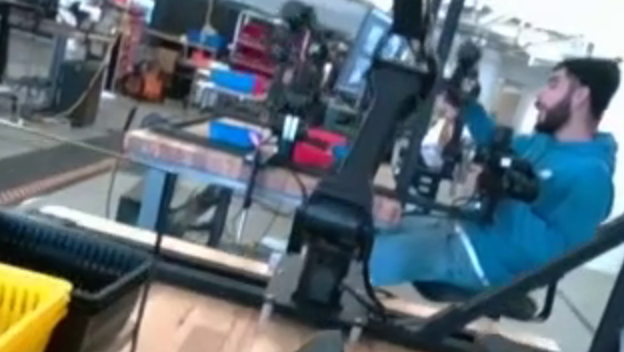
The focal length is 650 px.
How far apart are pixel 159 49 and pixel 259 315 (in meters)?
3.850

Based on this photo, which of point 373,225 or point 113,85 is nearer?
point 373,225

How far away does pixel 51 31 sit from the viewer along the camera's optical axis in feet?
14.518

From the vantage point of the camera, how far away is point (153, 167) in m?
1.767

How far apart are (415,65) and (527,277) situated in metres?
0.279

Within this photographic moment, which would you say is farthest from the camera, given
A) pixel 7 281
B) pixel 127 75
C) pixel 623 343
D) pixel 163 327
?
pixel 127 75

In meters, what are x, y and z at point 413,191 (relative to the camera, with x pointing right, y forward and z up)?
(0.127, 0.808, -0.020)

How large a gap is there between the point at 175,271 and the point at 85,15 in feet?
13.088

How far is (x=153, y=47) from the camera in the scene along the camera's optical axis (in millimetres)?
4364

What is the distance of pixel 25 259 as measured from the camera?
54.8cm

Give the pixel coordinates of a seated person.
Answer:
(577, 183)

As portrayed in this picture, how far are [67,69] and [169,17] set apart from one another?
0.757 meters

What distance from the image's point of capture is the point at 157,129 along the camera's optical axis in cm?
186.6

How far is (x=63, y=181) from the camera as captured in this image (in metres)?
3.458

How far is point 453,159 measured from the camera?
83.5 centimetres

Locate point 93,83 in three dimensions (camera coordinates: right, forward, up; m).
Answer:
(-1.413, 4.415, 0.589)

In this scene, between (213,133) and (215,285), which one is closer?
(215,285)

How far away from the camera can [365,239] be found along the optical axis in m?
0.747
